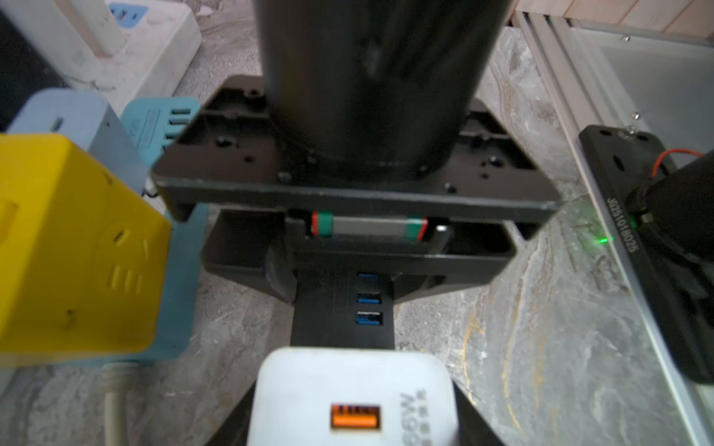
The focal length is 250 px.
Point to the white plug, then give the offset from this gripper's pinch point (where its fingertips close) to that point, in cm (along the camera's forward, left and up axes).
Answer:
(348, 378), offset (-3.2, 0.1, 1.5)

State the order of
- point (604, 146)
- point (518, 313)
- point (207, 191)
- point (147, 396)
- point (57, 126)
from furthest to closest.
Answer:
1. point (604, 146)
2. point (518, 313)
3. point (147, 396)
4. point (57, 126)
5. point (207, 191)

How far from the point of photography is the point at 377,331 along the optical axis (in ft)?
0.384

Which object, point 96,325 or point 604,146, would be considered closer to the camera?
point 96,325

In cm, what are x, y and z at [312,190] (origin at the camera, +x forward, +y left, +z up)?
(5.8, 0.9, 0.8)

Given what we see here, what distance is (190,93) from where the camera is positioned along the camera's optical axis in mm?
222

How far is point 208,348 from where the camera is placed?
136 millimetres

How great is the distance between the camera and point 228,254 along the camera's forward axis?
0.254ft

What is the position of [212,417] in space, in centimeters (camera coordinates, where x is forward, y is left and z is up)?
(12.3, 6.8, -8.7)

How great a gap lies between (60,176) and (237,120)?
0.175 feet

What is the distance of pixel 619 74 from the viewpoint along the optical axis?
11.43 inches

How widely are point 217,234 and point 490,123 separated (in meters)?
0.101

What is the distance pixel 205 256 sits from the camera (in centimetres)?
7.7

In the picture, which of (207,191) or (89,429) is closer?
(207,191)

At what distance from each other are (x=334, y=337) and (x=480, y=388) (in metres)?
0.091

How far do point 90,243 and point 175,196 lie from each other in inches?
1.95

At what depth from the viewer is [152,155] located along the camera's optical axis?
15.3cm

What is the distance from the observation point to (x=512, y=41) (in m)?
0.310
